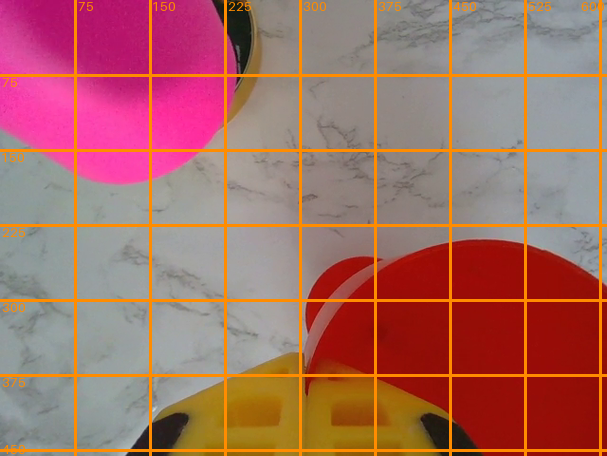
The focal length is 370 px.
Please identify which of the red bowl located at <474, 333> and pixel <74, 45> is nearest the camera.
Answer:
Pixel <74, 45>.
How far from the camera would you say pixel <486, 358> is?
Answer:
Around 119 mm.
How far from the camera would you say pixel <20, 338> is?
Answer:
Around 291 mm.
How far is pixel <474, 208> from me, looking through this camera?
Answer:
Around 263 mm.
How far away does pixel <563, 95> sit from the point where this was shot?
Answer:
Around 266 mm.
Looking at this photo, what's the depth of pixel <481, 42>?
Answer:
Around 278 mm.
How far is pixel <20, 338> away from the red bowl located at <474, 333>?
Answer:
Around 331 mm.
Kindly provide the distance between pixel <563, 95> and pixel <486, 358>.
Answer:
Around 240 mm.
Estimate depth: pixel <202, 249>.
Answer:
Around 283 mm.
